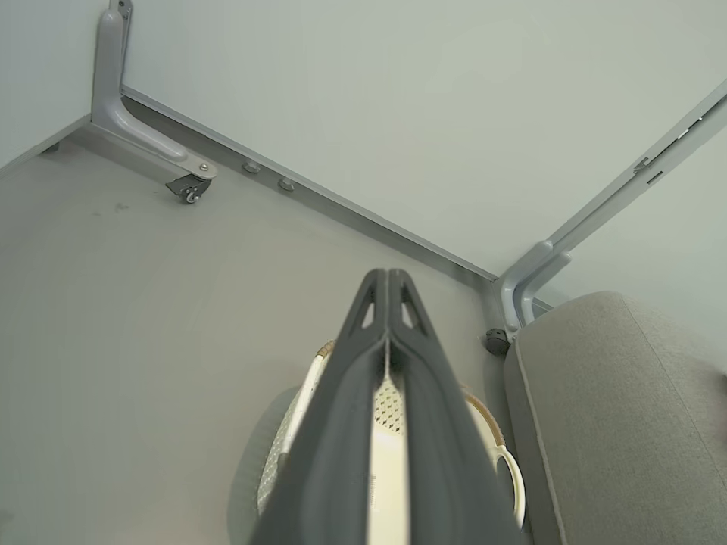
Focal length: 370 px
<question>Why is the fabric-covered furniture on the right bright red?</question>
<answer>It isn't red; the fabric is grey.</answer>
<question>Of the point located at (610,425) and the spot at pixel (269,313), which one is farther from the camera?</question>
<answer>the spot at pixel (269,313)</answer>
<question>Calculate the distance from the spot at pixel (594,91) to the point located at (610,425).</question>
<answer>55.3 cm</answer>
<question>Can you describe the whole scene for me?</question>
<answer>The view looks past a pair of dark grey gripper fingers toward a plain grey floor, with a cream container partly hidden behind them. White panels on grey metal legs with casters stand around the area. A grey fabric-covered piece of furniture is at the lower right.</answer>
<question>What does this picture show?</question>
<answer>A gripper's dark grey fingers point down over a cream-coloured container with a handle, on a grey floor beside some white panels.</answer>
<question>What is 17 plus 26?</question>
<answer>17 plus 26 is 43.</answer>
